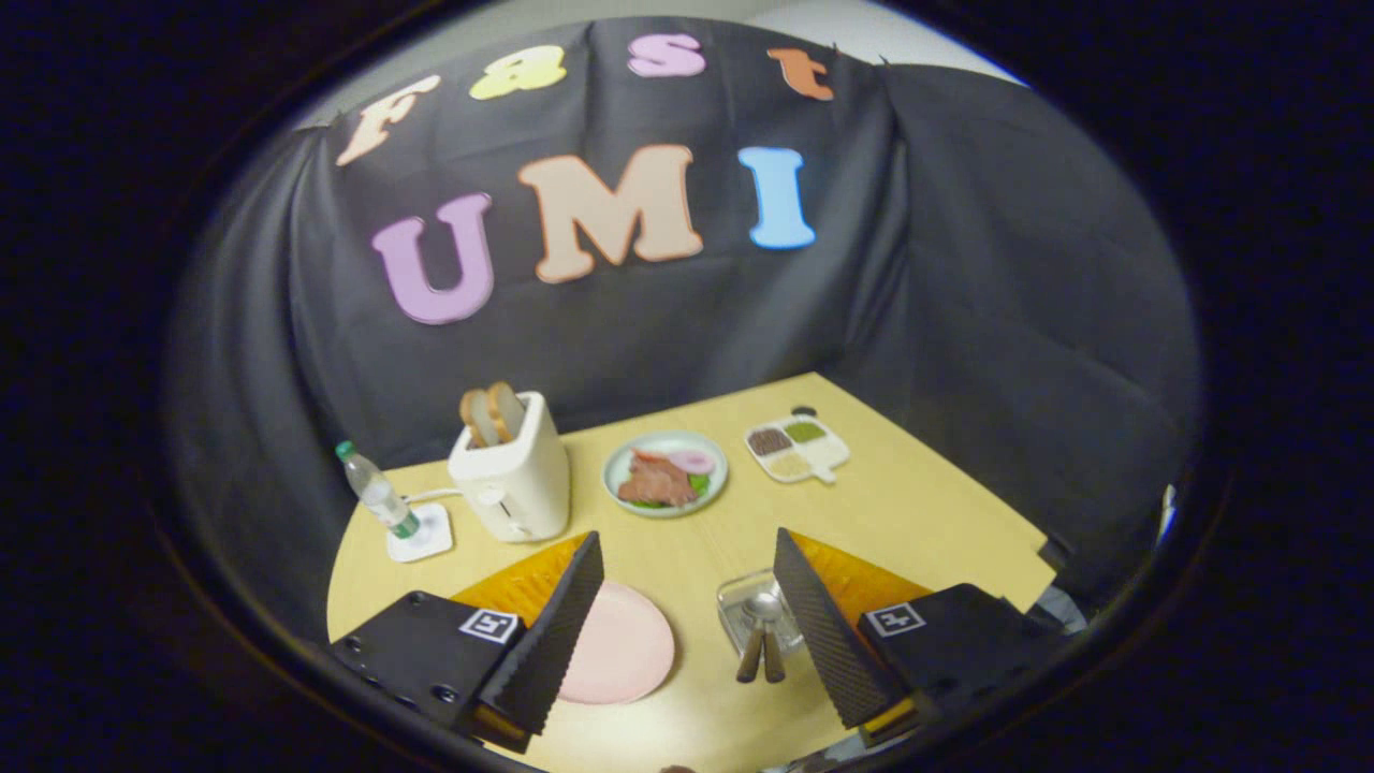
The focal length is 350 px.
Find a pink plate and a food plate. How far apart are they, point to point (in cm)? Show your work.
Pink plate: at (623, 647), depth ≈ 28.6 cm
Food plate: at (666, 473), depth ≈ 51.8 cm
Gap in the image plane ≈ 18.7 cm
Depth gap = 51.8 - 28.6 = 23.2 cm
Total distance = √(gap in the image plane² + depth gap²) = √(18.7² + 23.2²) = 29.8 cm
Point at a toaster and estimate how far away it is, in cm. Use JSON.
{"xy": [516, 472], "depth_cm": 36.9}
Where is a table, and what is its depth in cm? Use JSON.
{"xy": [923, 505], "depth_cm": 44.5}
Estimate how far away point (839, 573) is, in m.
0.096
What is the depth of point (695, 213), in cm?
65.2
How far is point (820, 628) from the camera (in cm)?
7.6
